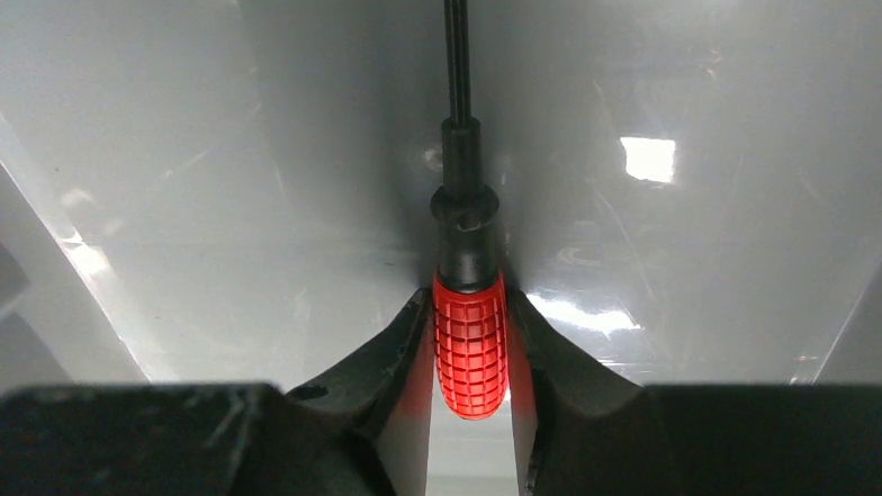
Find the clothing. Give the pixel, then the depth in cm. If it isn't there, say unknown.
unknown
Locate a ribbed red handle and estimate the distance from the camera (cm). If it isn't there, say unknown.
<470, 350>, 13.7cm
